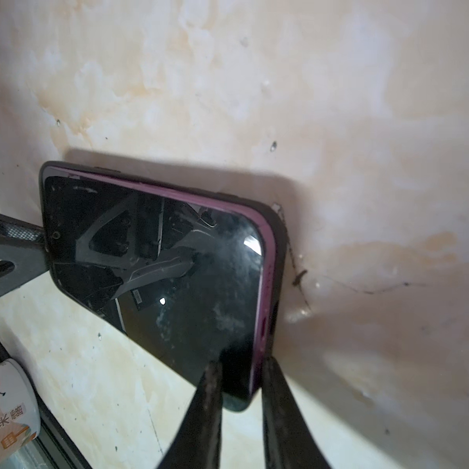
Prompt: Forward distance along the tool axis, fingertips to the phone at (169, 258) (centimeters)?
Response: 2 cm

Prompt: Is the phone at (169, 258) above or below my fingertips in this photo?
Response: above

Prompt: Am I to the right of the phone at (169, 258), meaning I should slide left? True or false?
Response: true

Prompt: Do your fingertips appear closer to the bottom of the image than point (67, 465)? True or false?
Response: false

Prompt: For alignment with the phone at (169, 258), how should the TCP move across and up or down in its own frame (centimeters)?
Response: left: 3 cm; up: 3 cm

